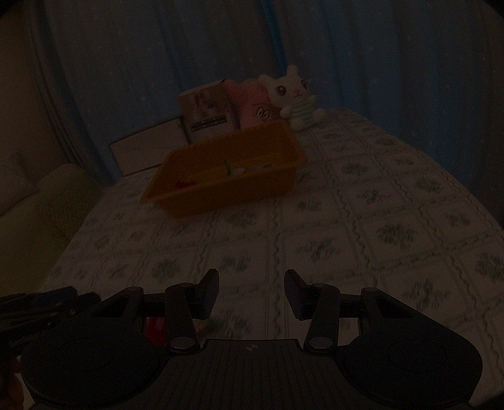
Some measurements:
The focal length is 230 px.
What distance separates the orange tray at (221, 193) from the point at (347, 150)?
0.269 m

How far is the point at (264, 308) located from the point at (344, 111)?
0.692 m

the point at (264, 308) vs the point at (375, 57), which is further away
The point at (375, 57)

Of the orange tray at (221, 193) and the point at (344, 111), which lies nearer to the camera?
The orange tray at (221, 193)

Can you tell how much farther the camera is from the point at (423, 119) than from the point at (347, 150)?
0.207 m

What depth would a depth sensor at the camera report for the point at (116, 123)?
1.061 m

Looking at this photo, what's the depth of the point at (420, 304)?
0.167 m

